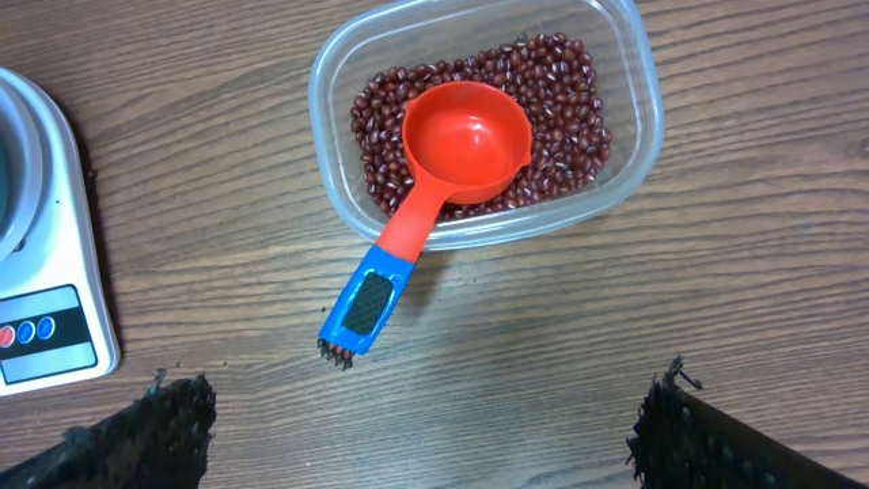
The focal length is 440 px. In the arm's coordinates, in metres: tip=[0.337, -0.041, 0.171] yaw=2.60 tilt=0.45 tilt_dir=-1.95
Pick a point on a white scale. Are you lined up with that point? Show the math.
White scale: at (59, 341)
Going straight down, the gripper lands at: (454, 304)
Error right in the image ≈ -0.253 m
Error up in the image ≈ -0.027 m
Image right, in the arm's axes = (cos(yaw), sin(yaw)) = (cos(2.60), sin(2.60)) = (-0.857, 0.516)
Image up, in the arm's axes = (-sin(yaw), cos(yaw)) = (-0.516, -0.857)
Move = error right * image right + error up * image up = -0.253 * (-0.857, 0.516) + (-0.027) * (-0.516, -0.857) = (0.231, -0.107) m
New position = tip + move = (0.337, -0.041) + (0.231, -0.107) = (0.568, -0.148) m
Length of the move = sqrt(0.231^2 + (-0.107)^2) = 0.255 m
Lined up (within 0.02 m)? 0.255 >= 0.02, so no
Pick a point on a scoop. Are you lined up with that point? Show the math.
Scoop: at (466, 128)
Going straight down, the gripper lands at: (454, 304)
Error right in the image ≈ 0.007 m
Error up in the image ≈ 0.101 m
Image right, in the arm's axes = (cos(yaw), sin(yaw)) = (cos(2.60), sin(2.60)) = (-0.857, 0.516)
Image up, in the arm's axes = (-sin(yaw), cos(yaw)) = (-0.516, -0.857)
Move = error right * image right + error up * image up = 0.007 * (-0.857, 0.516) + 0.101 * (-0.516, -0.857) = (-0.058, -0.083) m
New position = tip + move = (0.337, -0.041) + (-0.058, -0.083) = (0.279, -0.124) m
Length of the move = sqrt((-0.058)^2 + (-0.083)^2) = 0.101 m
Lined up (within 0.02 m)? 0.101 >= 0.02, so no
